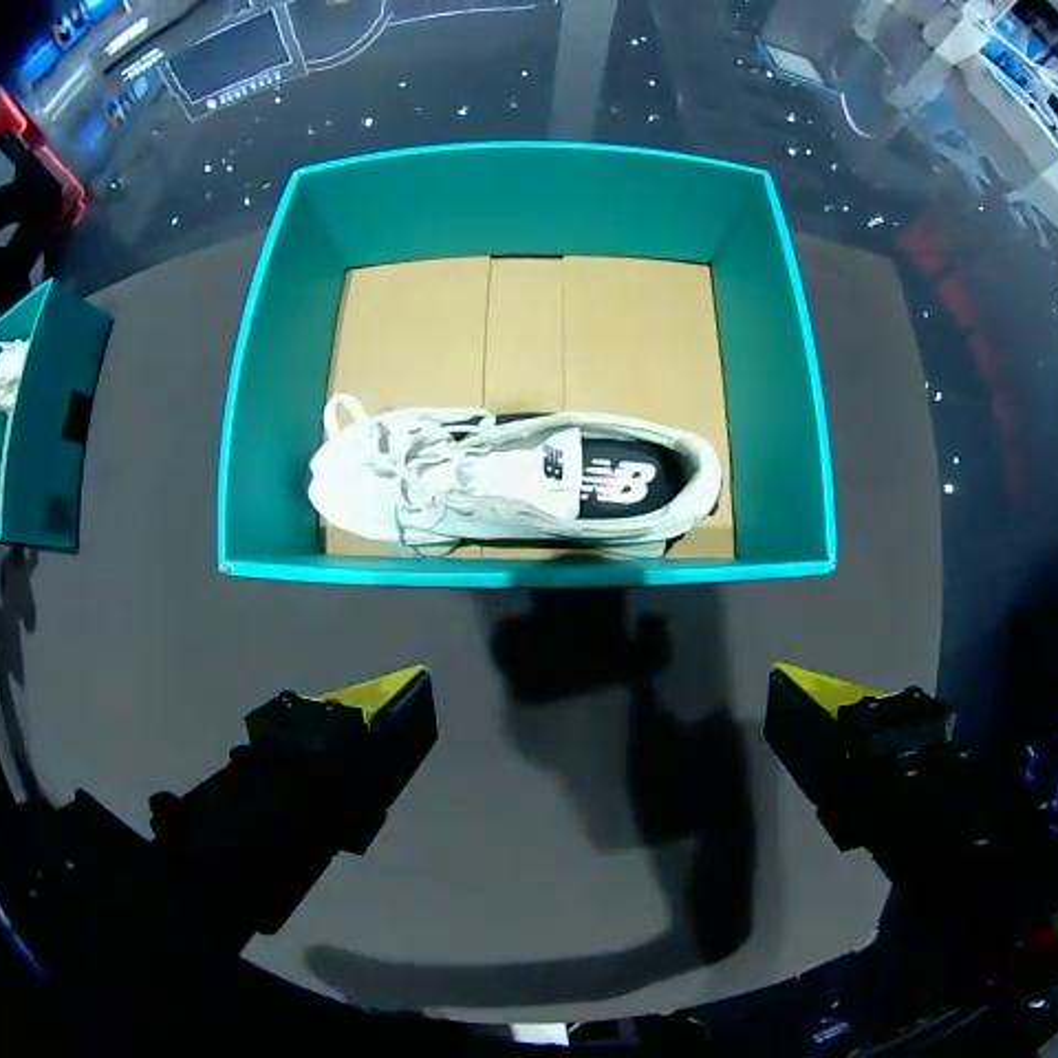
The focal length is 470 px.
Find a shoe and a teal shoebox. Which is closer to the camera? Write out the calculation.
Shoe: at (422, 479), depth ≈ 26.9 cm
Teal shoebox: at (466, 199), depth ≈ 30.2 cm
Depths: 26.9 < 30.2
Closer to the camera: shoe
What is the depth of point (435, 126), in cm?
39.6
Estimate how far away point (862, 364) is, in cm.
43.6
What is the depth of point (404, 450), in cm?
27.4
